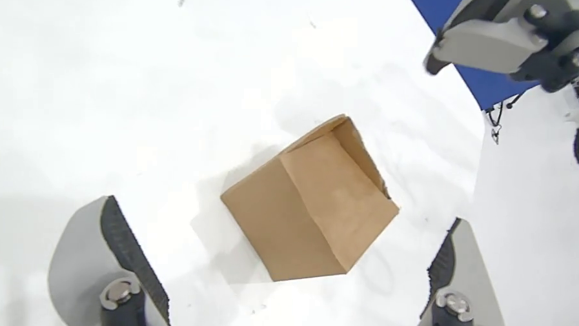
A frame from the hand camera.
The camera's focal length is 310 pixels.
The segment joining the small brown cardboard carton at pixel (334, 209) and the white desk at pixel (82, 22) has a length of 21.5 cm.
